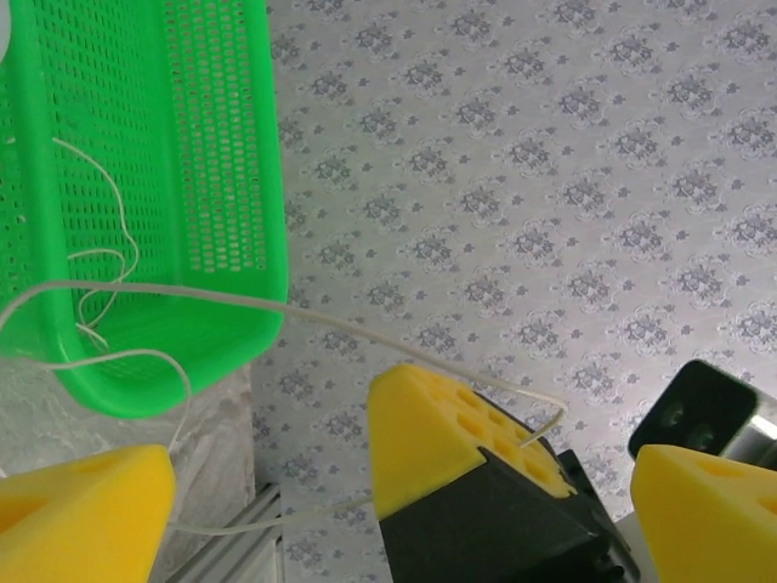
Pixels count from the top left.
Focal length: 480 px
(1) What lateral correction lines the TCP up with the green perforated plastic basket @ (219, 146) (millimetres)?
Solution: 165 millimetres to the left.
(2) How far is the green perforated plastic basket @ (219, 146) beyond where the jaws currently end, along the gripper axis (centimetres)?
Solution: 37.6 centimetres.
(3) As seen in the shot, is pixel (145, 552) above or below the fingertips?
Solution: Below.
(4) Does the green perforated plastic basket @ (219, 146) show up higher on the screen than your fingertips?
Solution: Yes.
